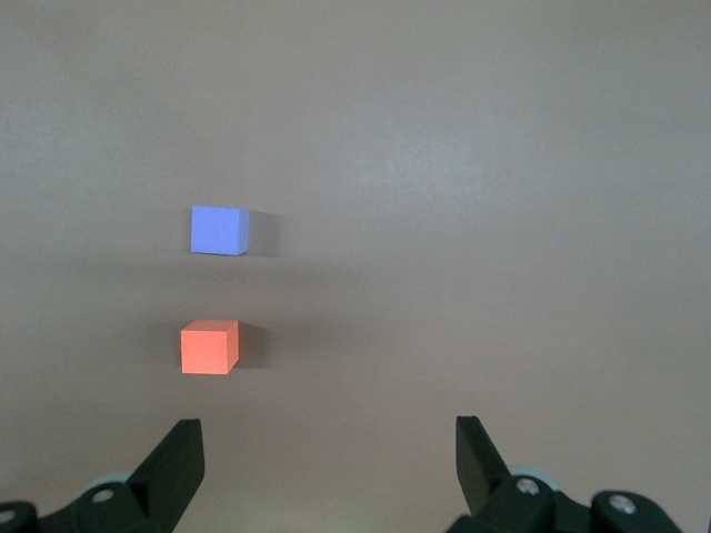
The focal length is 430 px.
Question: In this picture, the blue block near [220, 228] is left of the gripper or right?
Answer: left

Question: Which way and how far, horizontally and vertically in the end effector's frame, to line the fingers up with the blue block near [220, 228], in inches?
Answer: 6.4 to the left, then 2.6 up

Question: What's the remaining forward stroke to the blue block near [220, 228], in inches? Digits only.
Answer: 15.8

